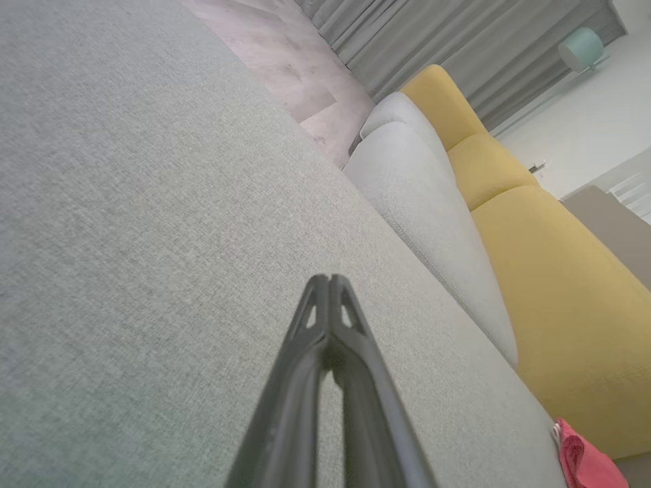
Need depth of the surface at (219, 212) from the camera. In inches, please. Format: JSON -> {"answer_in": 8.1}
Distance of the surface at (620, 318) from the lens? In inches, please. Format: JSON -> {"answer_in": 29.4}
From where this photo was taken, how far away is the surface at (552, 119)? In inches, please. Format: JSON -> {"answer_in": 101.7}
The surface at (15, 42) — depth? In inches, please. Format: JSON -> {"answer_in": 6.7}
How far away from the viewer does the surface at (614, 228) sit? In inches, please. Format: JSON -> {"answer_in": 53.8}
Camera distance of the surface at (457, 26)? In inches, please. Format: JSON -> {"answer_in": 121.4}
